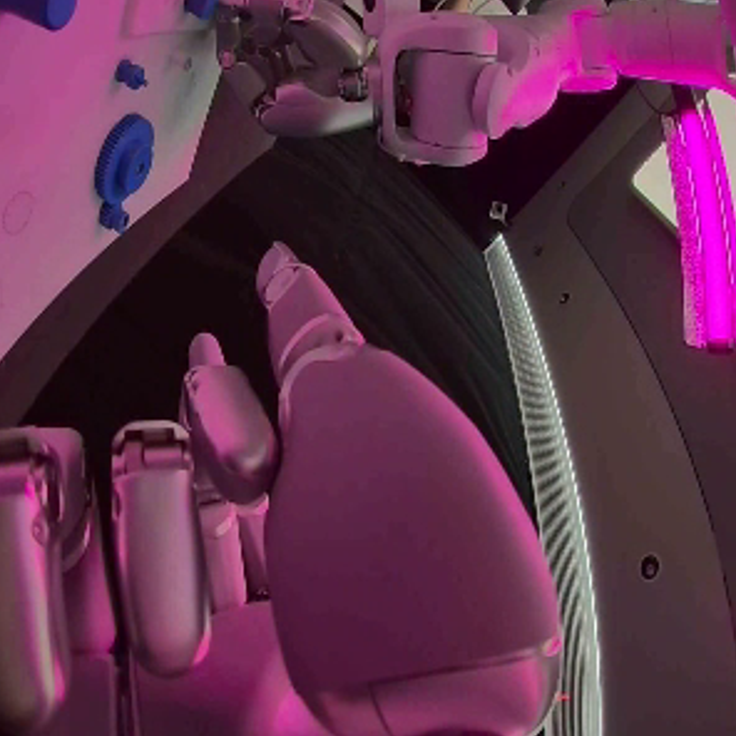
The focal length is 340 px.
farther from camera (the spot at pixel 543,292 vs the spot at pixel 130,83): spot at pixel 543,292
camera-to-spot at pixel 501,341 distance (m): 2.13
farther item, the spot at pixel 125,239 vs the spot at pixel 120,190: spot at pixel 125,239
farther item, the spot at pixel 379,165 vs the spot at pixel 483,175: spot at pixel 483,175
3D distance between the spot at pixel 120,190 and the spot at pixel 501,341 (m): 2.20
